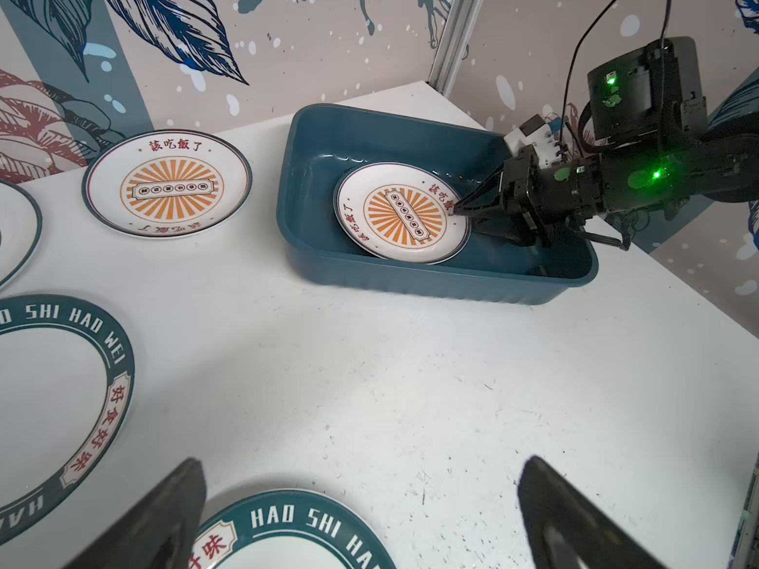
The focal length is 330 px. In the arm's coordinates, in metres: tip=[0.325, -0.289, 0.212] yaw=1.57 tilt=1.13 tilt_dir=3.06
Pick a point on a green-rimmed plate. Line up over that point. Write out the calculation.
Green-rimmed plate: pixel (286, 536)
Going straight down, the gripper lands at: (314, 523)
Gap right in the picture ≈ -0.019 m
Gap up in the picture ≈ -0.007 m
Picture right, in the arm's axes = (cos(yaw), sin(yaw)) = (cos(1.57), sin(1.57)) = (0.001, 1.000)
Picture up, in the arm's axes = (-sin(yaw), cos(yaw)) = (-1.000, 0.001)
Move = gap right × picture right + gap up × picture up = -0.019 × (0.001, 1.000) + (-0.007) × (-1.000, 0.001) = (0.007, -0.019) m
Target = tip + move = (0.325, -0.289) + (0.007, -0.019) = (0.332, -0.308) m
Distance to move = √(0.007² + (-0.019)²) = 0.02025 m
Lined up already (within 0.02 m)? 0.02025 ≥ 0.02, so no
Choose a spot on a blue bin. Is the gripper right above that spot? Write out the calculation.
Blue bin: pixel (338, 138)
Going straight down, the gripper lands at: (314, 523)
Gap right in the picture ≈ -0.002 m
Gap up in the picture ≈ 0.415 m
Picture right, in the arm's axes = (cos(yaw), sin(yaw)) = (cos(1.57), sin(1.57)) = (0.001, 1.000)
Picture up, in the arm's axes = (-sin(yaw), cos(yaw)) = (-1.000, 0.001)
Move = gap right × picture right + gap up × picture up = -0.002 × (0.001, 1.000) + 0.415 × (-1.000, 0.001) = (-0.415, -0.002) m
Target = tip + move = (0.325, -0.289) + (-0.415, -0.002) = (-0.090, -0.291) m
Distance to move = √((-0.415)² + (-0.002)²) = 0.415 m
Lined up (within 0.02 m)? 0.415 ≥ 0.02, so no
